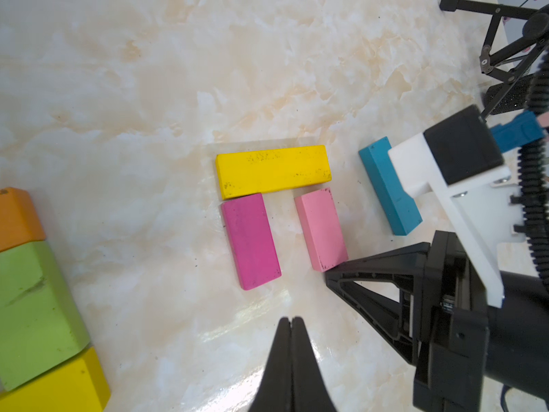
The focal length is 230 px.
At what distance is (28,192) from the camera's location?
140 millimetres

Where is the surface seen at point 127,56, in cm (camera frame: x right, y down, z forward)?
(-9.9, -9.6, 16.4)

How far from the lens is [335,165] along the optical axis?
0.211 m

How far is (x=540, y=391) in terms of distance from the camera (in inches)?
3.77

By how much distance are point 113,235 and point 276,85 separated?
0.160 meters

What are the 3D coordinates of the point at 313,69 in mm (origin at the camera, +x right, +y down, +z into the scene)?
(38, -121, 213)

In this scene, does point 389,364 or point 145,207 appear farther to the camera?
point 389,364

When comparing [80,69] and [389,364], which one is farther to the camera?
[389,364]

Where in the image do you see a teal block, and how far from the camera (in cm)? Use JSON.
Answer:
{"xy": [388, 190], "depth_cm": 21.1}

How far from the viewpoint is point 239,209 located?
0.164m

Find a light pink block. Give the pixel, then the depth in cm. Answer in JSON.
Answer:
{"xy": [320, 228], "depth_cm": 18.3}

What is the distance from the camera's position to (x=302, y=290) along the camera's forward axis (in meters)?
0.189

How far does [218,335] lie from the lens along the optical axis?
0.166 m

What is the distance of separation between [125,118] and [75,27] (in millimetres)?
60

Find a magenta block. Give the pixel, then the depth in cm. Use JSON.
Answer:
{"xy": [250, 240], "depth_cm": 16.4}

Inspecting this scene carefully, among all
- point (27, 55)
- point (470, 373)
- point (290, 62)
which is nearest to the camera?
point (470, 373)

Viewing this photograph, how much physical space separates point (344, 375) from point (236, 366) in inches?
3.73

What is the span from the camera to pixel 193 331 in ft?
0.529

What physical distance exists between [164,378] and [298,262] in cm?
11.2

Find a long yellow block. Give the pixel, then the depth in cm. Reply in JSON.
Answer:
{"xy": [273, 171], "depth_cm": 17.4}

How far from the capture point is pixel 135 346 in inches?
5.91
